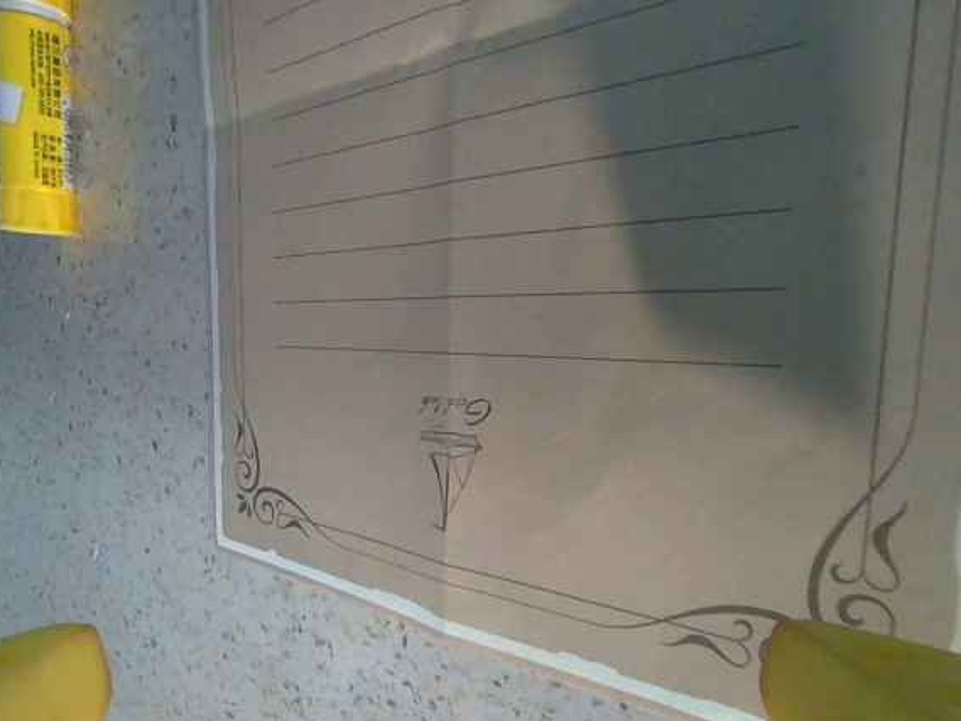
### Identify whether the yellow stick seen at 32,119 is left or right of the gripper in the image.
left

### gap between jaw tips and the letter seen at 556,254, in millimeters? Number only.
77

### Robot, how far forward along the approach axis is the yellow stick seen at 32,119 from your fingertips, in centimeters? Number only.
18.0

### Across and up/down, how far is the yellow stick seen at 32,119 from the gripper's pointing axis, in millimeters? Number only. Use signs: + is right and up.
-138, 63

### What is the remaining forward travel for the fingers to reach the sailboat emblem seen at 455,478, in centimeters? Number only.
5.7

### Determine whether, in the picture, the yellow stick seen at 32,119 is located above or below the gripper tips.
Above.

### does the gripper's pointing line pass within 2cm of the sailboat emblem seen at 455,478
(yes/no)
Yes.

